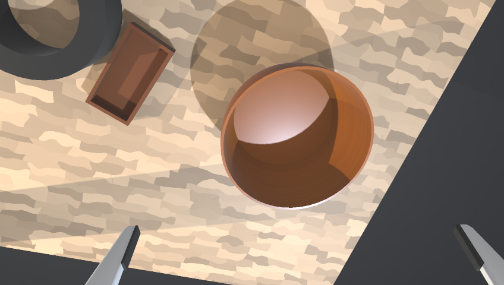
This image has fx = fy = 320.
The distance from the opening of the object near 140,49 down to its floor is 13 millimetres.
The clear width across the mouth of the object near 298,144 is 132 millimetres.
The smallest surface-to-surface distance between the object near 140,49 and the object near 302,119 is 67 millimetres.
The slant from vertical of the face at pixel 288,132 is 90°.
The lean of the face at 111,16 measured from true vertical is 0°.
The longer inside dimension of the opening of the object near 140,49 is 80 millimetres.
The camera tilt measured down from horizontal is 66°.
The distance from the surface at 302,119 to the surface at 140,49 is 176 millimetres.
